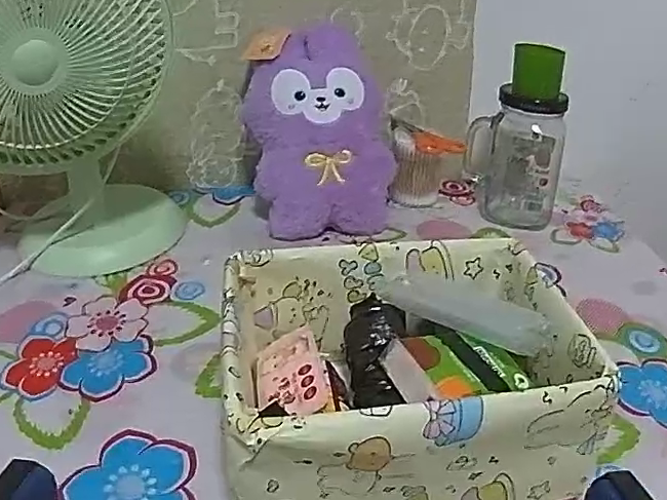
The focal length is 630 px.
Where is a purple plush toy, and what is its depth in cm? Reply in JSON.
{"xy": [317, 142], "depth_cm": 58.6}
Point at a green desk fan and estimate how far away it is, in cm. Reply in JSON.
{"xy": [47, 80], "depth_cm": 41.8}
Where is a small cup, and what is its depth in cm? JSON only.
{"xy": [417, 175], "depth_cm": 66.0}
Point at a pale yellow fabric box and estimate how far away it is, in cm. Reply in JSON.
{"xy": [412, 461], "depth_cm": 28.4}
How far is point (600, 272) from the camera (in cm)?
56.4
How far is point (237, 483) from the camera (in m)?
0.282
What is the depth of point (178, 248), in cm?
60.1
